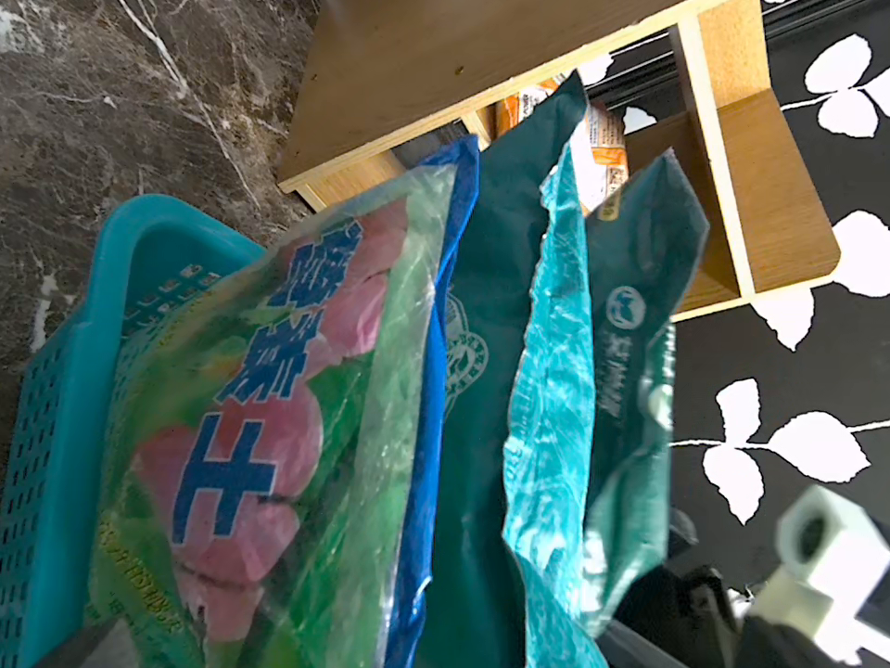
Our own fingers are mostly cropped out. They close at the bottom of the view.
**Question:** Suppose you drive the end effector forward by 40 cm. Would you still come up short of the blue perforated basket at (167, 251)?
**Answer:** no

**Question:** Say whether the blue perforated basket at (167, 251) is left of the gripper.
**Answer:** yes

